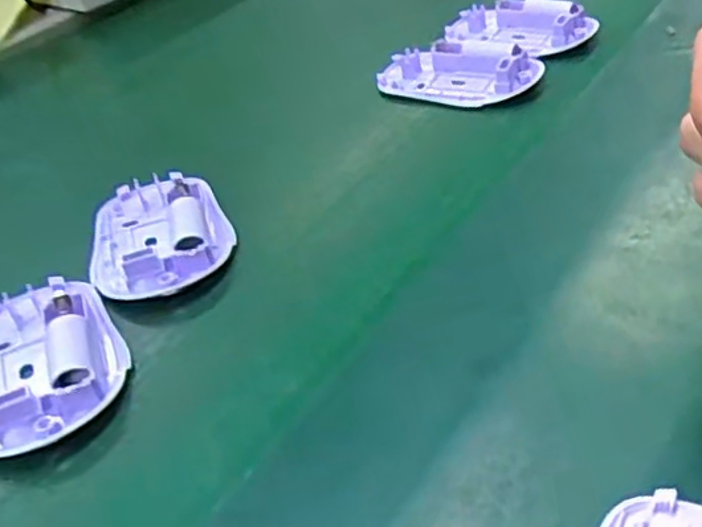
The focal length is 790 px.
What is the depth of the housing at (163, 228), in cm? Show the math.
Edges: (92, 237), (237, 237)
True span ≈ 6.5 cm
Span in the image = 237 − 92 = 145 px
Distance = focal length × true span ÷ span in the image = 790 × 6.5 ÷ 145 = 35.4 cm
